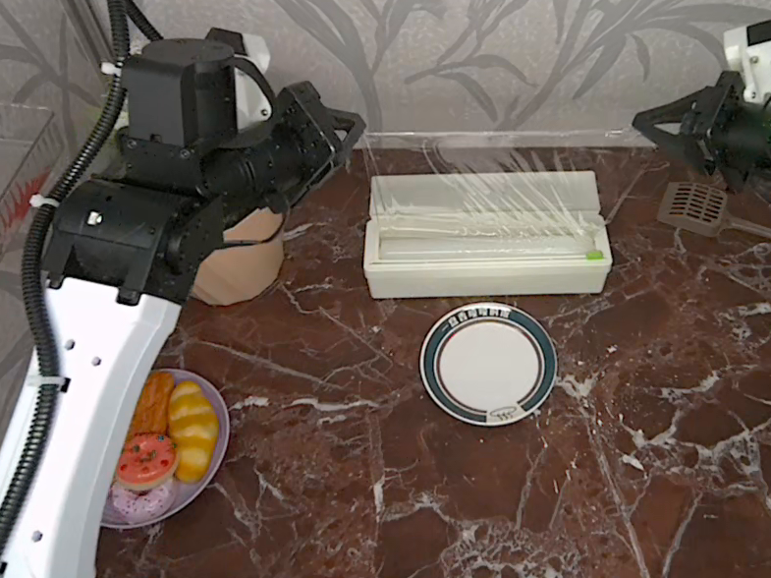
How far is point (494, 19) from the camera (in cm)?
108.5
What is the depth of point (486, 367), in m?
0.965
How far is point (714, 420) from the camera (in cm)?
93.1
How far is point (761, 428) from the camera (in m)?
0.927
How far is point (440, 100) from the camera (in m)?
1.194
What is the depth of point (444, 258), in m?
0.998
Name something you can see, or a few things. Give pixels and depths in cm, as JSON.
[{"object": "white plate green rim", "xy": [489, 363], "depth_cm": 97.5}]
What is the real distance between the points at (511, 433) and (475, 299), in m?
0.209
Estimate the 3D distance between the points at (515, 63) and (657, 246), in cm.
36.2
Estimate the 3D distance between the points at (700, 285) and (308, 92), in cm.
72.1
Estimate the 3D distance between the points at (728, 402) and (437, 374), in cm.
38.5
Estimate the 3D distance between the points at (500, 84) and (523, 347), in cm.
43.7
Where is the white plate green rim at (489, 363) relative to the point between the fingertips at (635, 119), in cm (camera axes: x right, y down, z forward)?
-12.8, 28.9, 29.4
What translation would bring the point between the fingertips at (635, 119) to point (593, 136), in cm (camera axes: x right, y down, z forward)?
-4.2, 1.7, -1.2
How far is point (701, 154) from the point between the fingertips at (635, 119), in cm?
9.4
